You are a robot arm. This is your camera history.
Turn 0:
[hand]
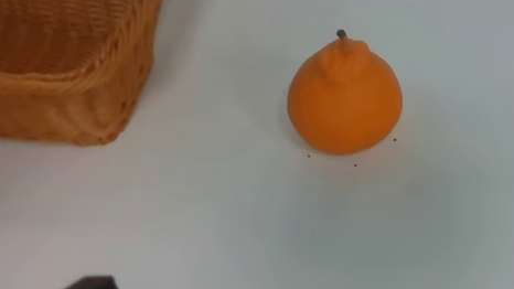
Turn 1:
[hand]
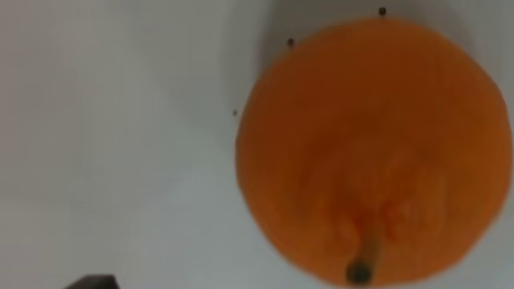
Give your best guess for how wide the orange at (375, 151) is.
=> Roughly 0.078 m.
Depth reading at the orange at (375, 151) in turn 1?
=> Maybe 0.165 m.
